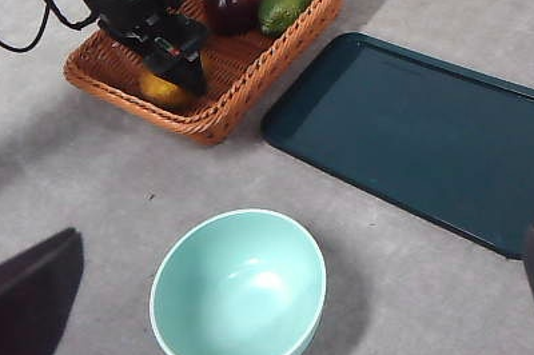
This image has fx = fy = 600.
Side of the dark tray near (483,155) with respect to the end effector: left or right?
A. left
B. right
B

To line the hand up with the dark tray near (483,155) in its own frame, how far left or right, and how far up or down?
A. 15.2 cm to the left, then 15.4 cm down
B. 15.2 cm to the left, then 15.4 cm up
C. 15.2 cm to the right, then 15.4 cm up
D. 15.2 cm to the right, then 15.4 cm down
D

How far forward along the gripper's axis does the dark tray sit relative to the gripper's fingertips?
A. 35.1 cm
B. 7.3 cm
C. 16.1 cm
A

